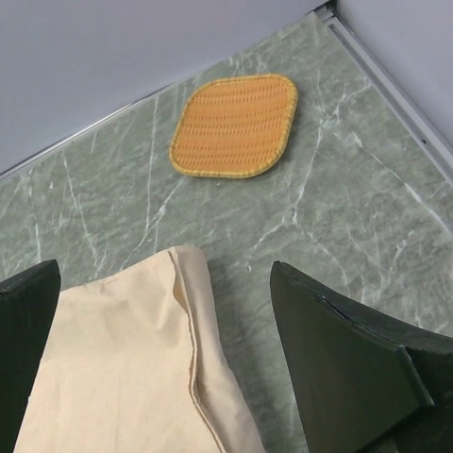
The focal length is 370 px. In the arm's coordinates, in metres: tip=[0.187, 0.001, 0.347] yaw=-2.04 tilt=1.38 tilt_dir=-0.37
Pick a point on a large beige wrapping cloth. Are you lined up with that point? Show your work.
Large beige wrapping cloth: at (136, 377)
Spot straight below the gripper: (308, 367)
Error right in the picture ≈ -0.195 m
Error up in the picture ≈ -0.009 m
Picture right, in the arm's axes = (cos(yaw), sin(yaw)) = (cos(-2.04), sin(-2.04)) = (-0.452, -0.892)
Picture up, in the arm's axes = (-sin(yaw), cos(yaw)) = (0.892, -0.452)
Move = error right · picture right + error up · picture up = -0.195 · (-0.452, -0.892) + (-0.009) · (0.892, -0.452) = (0.080, 0.178) m
Target = tip + move = (0.187, 0.001) + (0.080, 0.178) = (0.267, 0.179) m
Distance to move = √(0.080² + 0.178²) = 0.195 m
Lined up (within 0.02 m)? 0.195 ≥ 0.02, so no
